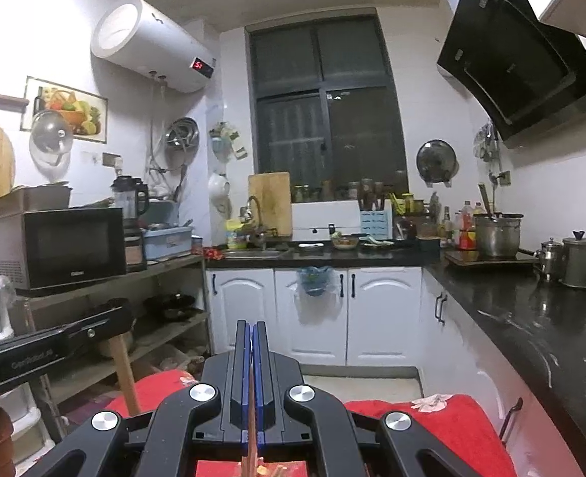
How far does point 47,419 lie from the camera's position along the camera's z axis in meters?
0.714

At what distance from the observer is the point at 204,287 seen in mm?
1789

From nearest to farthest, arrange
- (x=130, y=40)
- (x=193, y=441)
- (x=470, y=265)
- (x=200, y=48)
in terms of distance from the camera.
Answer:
(x=193, y=441), (x=470, y=265), (x=130, y=40), (x=200, y=48)

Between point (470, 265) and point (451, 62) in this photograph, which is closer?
point (470, 265)

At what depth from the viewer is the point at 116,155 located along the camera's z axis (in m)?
1.552

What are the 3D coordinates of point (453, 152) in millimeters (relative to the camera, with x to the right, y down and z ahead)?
(1120, -593, 1879)

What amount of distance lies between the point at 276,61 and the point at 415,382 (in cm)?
256.6

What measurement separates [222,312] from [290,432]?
6.069ft

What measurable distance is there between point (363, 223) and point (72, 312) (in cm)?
184.3

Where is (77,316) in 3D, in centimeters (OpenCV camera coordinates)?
(-104.0, 37.4, 121.3)

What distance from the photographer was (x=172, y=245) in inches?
62.48

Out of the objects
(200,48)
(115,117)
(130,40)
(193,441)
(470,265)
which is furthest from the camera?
(200,48)

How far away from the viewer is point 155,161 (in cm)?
188.7

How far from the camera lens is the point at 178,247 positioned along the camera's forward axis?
1.642 meters

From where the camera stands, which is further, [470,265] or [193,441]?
[470,265]

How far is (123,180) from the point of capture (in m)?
1.248

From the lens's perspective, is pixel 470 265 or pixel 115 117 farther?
pixel 115 117

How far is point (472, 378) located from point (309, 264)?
3.592 feet

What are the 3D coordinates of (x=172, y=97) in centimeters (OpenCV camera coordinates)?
(-85.2, -105.1, 200.1)

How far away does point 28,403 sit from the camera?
0.654 meters

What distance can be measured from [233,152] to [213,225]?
60.9cm

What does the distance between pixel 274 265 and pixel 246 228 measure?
1.796ft

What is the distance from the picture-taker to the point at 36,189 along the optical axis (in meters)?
0.761
